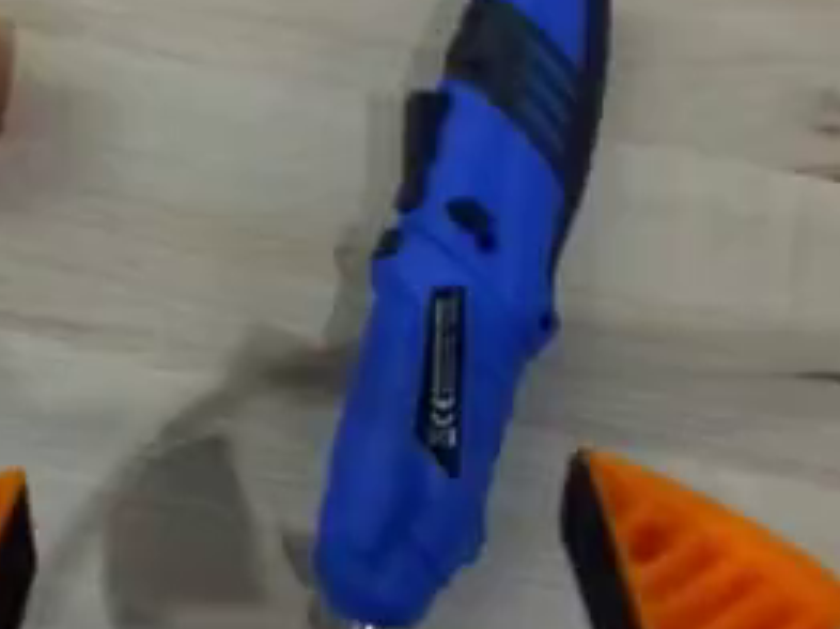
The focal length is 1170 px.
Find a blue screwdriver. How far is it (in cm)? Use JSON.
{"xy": [501, 129], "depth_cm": 32.0}
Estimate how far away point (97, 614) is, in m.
0.362
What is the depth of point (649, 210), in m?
0.359
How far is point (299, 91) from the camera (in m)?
0.358
